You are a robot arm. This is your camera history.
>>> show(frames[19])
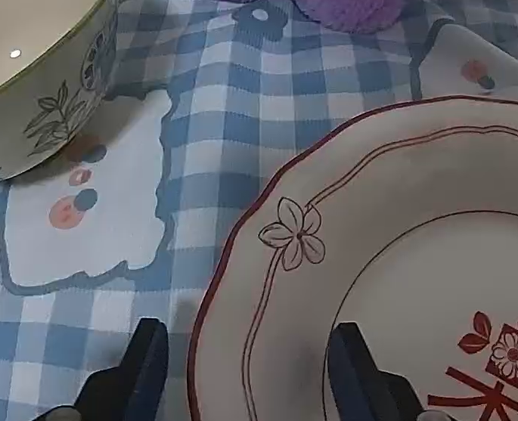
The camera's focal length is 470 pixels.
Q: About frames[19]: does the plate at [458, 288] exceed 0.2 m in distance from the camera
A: no
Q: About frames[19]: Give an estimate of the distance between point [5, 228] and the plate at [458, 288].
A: Just about 0.172 m.
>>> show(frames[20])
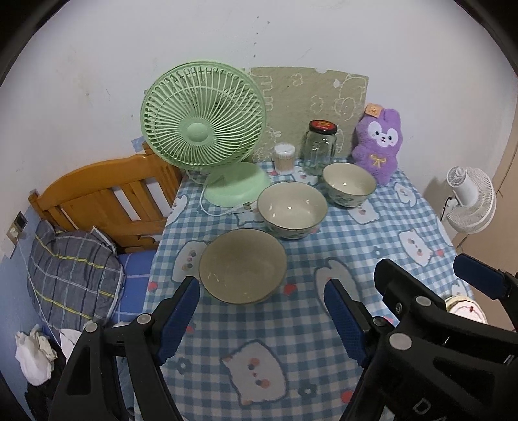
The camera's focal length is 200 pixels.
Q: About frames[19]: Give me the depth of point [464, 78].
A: About 0.187 m.
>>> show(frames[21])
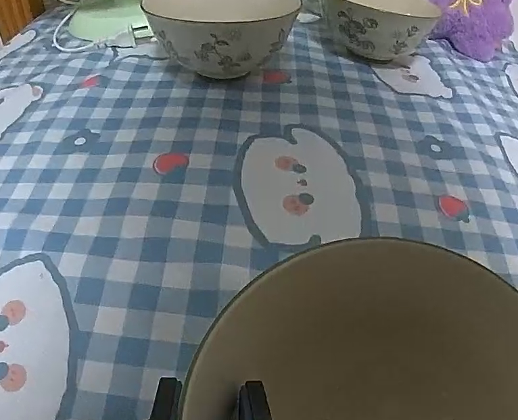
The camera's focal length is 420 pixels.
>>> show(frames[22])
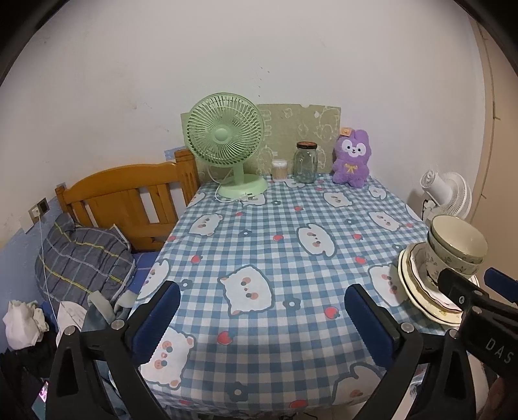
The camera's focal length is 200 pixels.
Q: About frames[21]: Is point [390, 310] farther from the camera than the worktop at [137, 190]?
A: no
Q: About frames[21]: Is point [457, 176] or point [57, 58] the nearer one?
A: Closer: point [457, 176]
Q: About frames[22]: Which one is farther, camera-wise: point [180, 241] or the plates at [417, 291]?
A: Probably point [180, 241].
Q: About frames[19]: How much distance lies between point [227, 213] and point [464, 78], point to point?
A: Just about 0.121 m.
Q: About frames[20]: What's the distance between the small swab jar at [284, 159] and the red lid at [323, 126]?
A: That's roughly 0.130 m.
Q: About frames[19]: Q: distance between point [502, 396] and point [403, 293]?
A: That's roughly 0.046 m.
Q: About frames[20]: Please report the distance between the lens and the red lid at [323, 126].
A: It's about 0.418 m away.
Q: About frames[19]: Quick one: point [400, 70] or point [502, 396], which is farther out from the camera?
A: Point [400, 70].
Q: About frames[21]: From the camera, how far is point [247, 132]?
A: About 0.288 m.
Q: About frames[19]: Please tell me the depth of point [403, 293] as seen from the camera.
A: I'd estimate 0.138 m.
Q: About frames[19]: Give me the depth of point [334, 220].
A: Estimated at 0.134 m.
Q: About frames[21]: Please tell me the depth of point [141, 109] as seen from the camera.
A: Maybe 0.305 m.
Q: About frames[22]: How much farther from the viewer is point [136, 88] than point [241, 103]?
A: By about 0.093 m.
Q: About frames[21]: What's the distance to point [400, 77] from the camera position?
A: It's 0.371 m away.
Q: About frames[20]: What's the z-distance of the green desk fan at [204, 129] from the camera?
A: That's 0.267 m.
